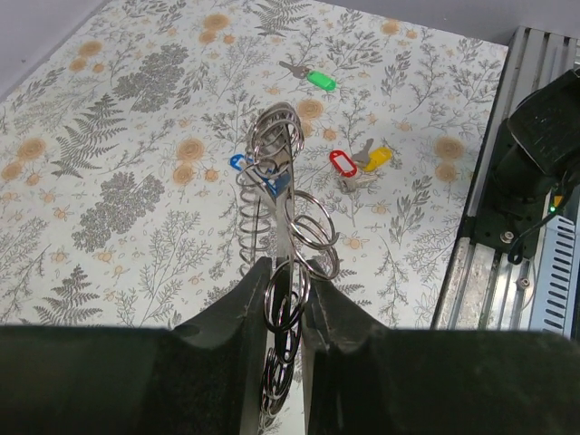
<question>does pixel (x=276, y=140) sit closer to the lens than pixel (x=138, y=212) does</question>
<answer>Yes.</answer>
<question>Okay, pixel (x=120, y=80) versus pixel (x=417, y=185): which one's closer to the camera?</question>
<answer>Pixel (x=417, y=185).</answer>
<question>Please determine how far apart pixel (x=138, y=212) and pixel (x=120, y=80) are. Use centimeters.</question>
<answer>25.6 cm.</answer>
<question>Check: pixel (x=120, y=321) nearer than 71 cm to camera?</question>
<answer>Yes.</answer>
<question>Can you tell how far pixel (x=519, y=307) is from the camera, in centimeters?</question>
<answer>38.0 cm.</answer>
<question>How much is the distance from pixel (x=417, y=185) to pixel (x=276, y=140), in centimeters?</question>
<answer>35.3 cm.</answer>
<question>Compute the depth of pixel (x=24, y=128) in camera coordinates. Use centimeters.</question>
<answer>52.8 cm.</answer>
